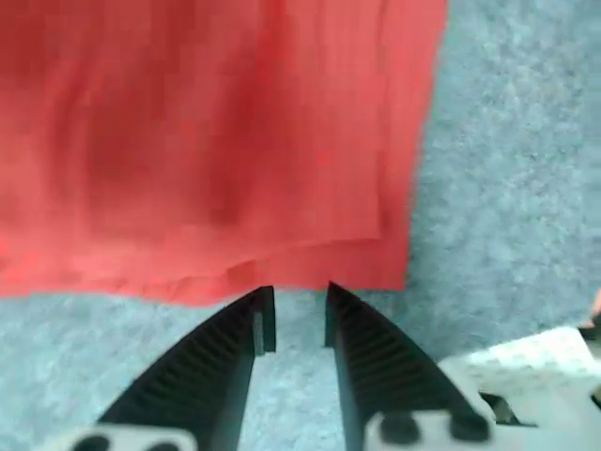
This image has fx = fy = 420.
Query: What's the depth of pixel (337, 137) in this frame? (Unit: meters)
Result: 0.147 m
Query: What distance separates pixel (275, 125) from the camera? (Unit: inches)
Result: 5.6 in
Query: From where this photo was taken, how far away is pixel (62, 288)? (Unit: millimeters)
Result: 164 mm
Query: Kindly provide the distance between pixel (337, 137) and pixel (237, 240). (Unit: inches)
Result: 2.0 in
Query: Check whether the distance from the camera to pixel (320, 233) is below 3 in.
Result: no
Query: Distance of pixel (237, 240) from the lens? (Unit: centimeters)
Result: 15.4 cm
